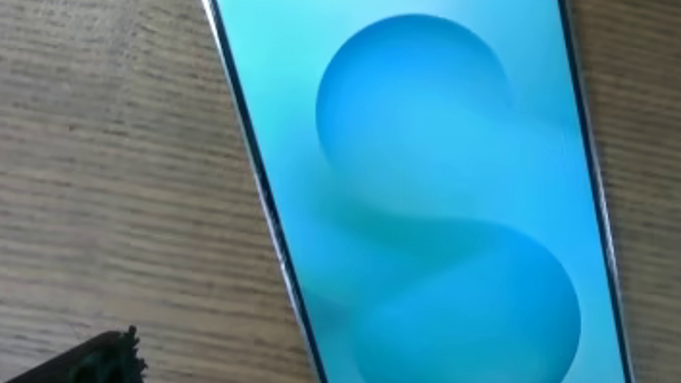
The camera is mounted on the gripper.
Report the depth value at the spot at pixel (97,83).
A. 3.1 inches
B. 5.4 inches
B.
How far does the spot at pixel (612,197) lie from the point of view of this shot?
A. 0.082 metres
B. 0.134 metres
B.
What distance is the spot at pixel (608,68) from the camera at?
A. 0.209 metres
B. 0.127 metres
B.
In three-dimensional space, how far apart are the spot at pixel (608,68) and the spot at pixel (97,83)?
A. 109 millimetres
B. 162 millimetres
A.
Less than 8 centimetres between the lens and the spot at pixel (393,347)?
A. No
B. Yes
A.
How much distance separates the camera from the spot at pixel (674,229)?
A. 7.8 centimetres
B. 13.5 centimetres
B.
